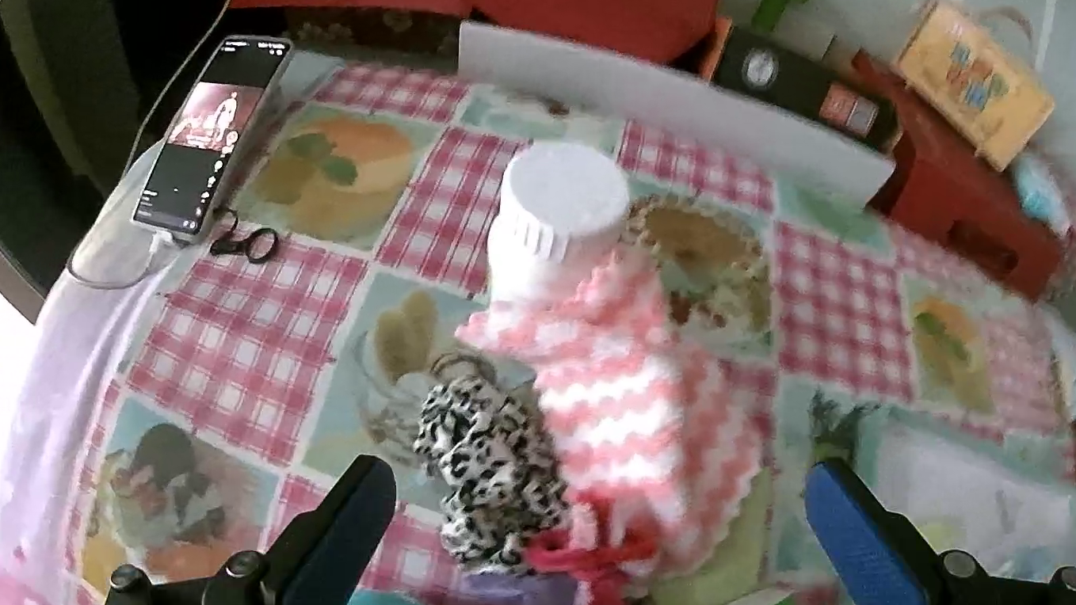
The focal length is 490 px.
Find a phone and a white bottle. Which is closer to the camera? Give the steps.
Phone: at (209, 133), depth ≈ 23.8 cm
White bottle: at (566, 197), depth ≈ 17.8 cm
Depths: 17.8 < 23.8
Answer: white bottle
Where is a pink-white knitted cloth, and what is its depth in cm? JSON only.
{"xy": [645, 422], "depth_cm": 17.8}
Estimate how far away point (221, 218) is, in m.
0.242
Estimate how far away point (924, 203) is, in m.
0.429
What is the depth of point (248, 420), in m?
0.199
